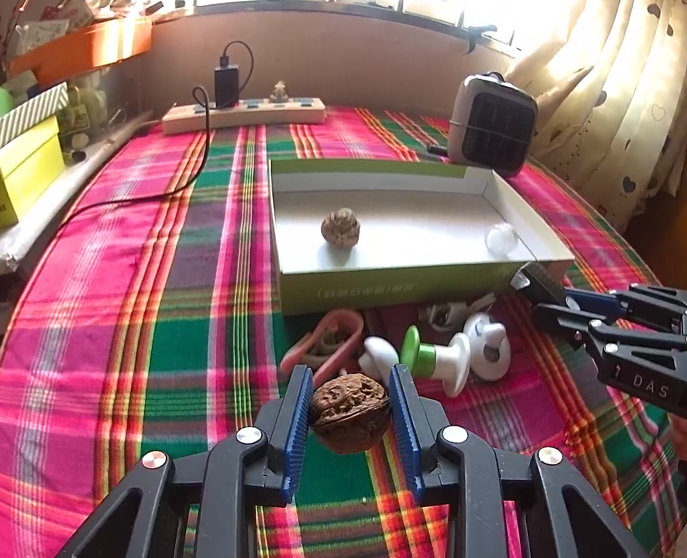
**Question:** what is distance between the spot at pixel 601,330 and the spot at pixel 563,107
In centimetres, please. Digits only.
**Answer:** 71.5

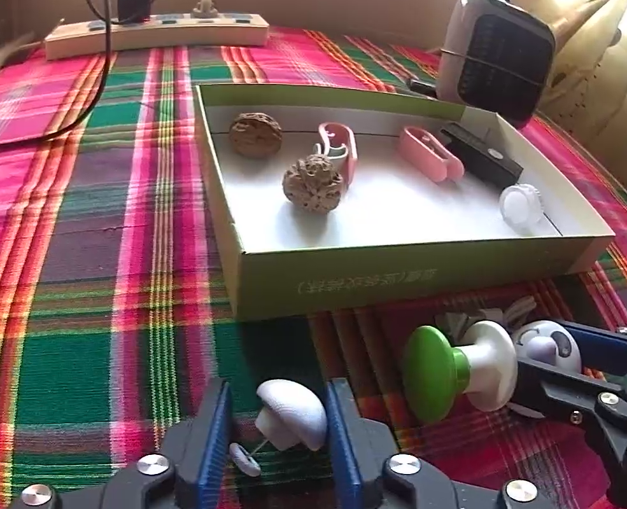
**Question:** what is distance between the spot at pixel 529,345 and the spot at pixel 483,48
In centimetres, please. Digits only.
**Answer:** 29.9

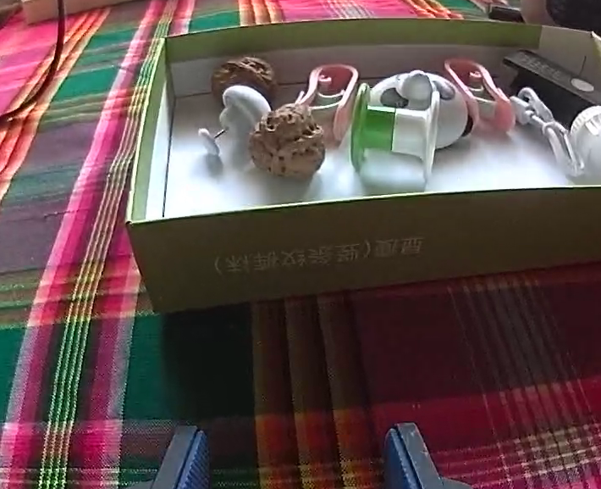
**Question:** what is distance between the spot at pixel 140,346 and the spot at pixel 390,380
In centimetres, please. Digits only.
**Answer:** 7.4

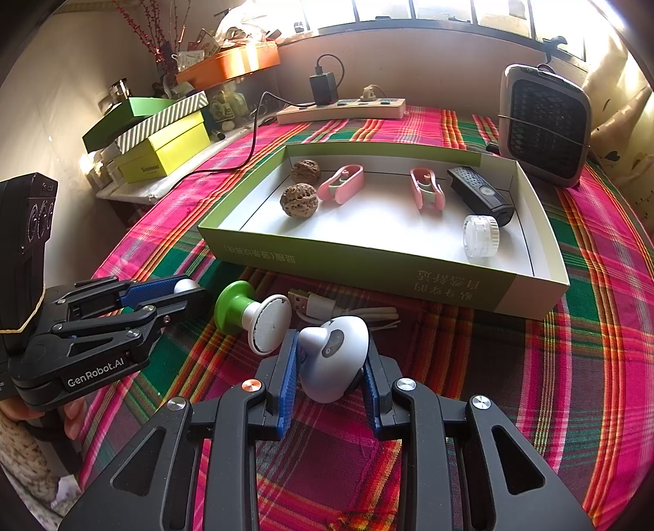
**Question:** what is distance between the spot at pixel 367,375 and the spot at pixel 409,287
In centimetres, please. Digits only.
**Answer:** 6.3

